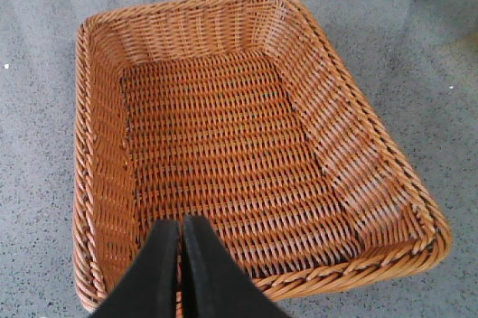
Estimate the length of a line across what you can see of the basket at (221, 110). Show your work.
Physical span ≈ 24.1 cm
Opposite edges: (75, 155), (390, 138)
Span in the image = sqrt((390 - 75)^2 + (155 - 138)^2) = 315 px
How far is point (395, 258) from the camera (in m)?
0.276
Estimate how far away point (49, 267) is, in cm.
34.9
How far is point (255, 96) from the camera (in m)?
0.455
